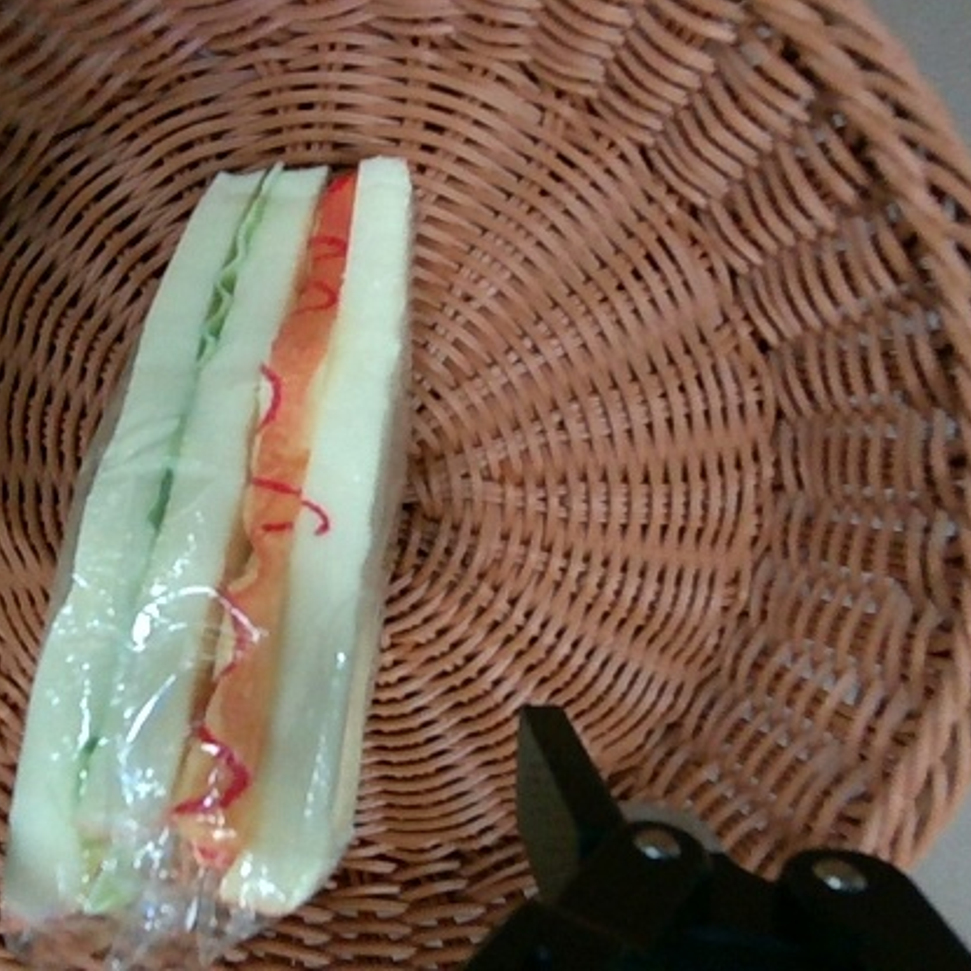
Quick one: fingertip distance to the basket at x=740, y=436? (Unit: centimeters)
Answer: 12.6 centimeters.
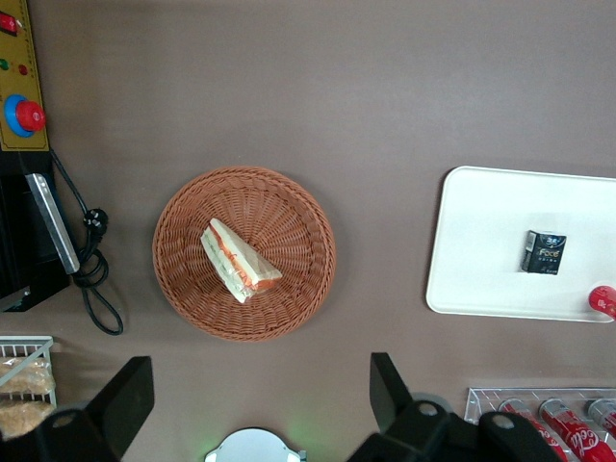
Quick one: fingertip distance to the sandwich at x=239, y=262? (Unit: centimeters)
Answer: 40.2 centimeters.
